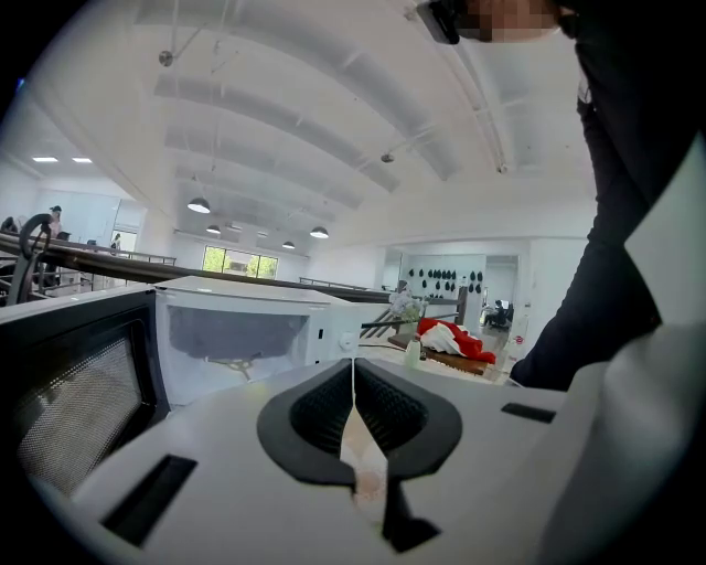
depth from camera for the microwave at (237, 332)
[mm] 438
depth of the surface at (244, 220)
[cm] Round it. 510
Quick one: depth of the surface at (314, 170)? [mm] 3475
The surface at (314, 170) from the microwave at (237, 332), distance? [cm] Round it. 412
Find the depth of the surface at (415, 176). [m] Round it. 3.22
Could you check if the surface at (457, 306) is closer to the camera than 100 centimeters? no
